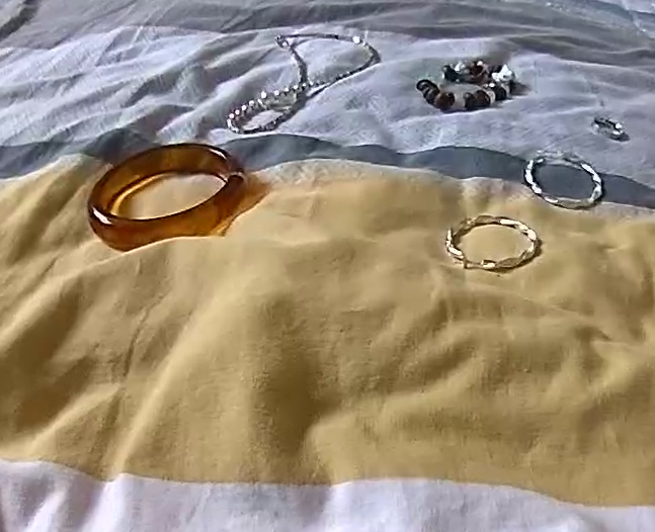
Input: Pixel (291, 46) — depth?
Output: ~17.1 inches
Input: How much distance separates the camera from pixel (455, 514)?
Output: ~6.5 inches
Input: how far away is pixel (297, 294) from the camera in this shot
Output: ~8.6 inches
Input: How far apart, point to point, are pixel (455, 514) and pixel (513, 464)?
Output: ~1.0 inches
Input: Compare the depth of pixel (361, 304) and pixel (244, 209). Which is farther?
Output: Pixel (244, 209)
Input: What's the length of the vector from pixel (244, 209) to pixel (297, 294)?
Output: ~3.1 inches
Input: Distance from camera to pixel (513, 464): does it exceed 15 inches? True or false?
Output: False
